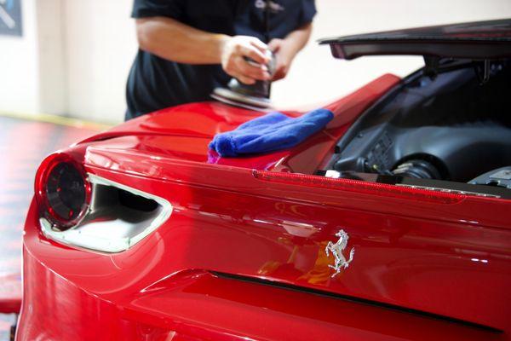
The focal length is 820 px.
When the red taillight lens and the thin red light strip are compared by distance to the camera, the closer is the thin red light strip.
In real life, the blue microfiber towel located at 270,133 is about thirty-one centimetres long.
The distance between the camera and the blue microfiber towel located at 270,133 comes out to two hundred centimetres.
The maximum extent of the thin red light strip is roughly forty-two centimetres.
The width of the red taillight lens is eighteen centimetres.
